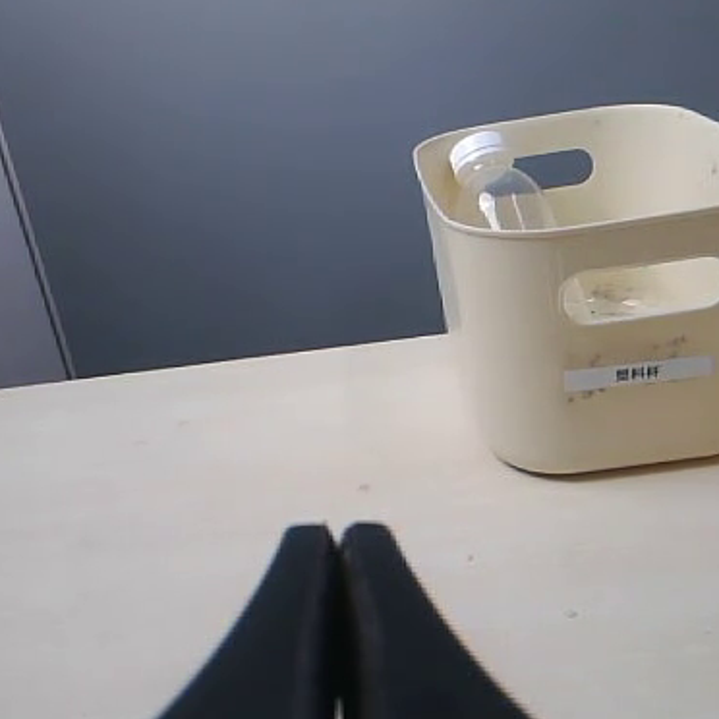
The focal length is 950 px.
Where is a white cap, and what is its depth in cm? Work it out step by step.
Position in the image: (486, 143)
Edges: (450, 160), (501, 137)
Apparent span = sqrt((501 - 450)^2 + (160 - 137)^2) = 56 px
Physical span ≈ 3.7 cm
Depth = focal length * physical span / apparent span = 950 * 3.7 / 56 = 62.8 cm
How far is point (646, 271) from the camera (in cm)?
68.9
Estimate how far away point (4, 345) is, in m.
1.097
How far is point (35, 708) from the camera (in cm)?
42.7
